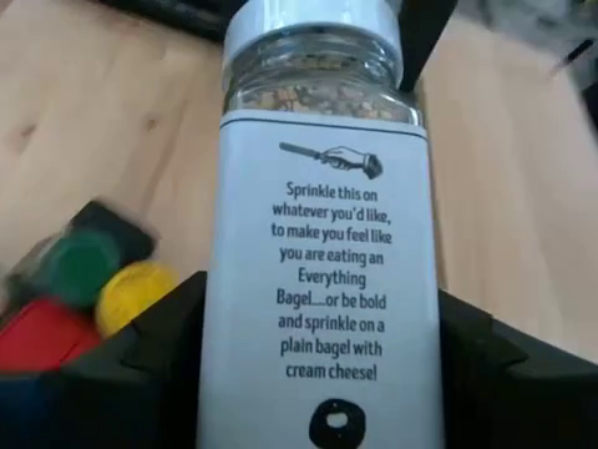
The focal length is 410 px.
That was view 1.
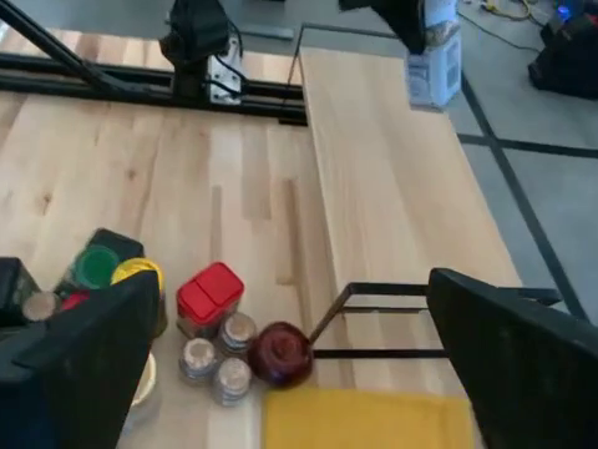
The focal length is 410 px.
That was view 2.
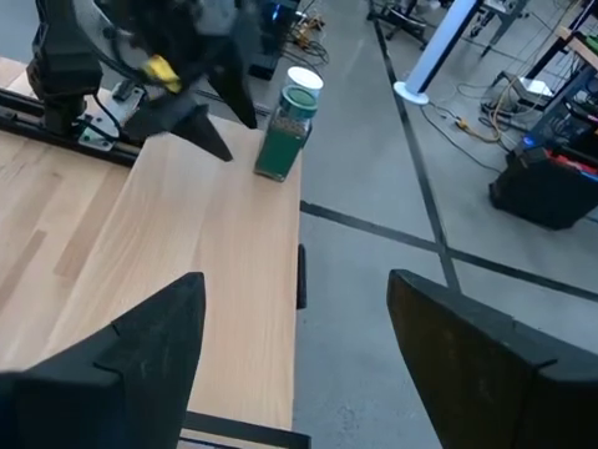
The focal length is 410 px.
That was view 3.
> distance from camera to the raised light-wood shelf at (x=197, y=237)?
40.5cm
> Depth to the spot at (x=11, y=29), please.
197.5cm
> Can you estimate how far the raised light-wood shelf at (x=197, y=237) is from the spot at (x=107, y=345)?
34.9cm
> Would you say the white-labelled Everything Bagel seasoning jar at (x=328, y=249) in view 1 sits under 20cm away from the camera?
yes
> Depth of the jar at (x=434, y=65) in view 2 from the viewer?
40.4cm
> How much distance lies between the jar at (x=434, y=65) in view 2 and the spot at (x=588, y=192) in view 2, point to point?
209.3cm
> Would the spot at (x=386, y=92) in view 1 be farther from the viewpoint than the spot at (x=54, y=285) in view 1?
no
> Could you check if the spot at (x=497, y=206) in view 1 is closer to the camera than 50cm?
yes
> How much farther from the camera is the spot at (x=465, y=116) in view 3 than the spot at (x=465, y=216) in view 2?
286.3cm
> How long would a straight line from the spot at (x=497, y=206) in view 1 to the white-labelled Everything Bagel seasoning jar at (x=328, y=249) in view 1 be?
29.4cm
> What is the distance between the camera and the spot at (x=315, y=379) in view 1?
6.9cm
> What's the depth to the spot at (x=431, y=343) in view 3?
8.6cm
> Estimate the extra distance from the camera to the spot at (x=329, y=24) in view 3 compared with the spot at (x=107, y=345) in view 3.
360.2cm
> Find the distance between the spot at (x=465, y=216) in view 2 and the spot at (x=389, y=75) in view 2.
25.2cm
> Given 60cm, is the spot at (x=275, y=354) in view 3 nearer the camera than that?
yes
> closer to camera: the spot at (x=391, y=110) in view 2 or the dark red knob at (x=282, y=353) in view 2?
the dark red knob at (x=282, y=353) in view 2
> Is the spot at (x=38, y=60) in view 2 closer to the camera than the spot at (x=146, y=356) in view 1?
no
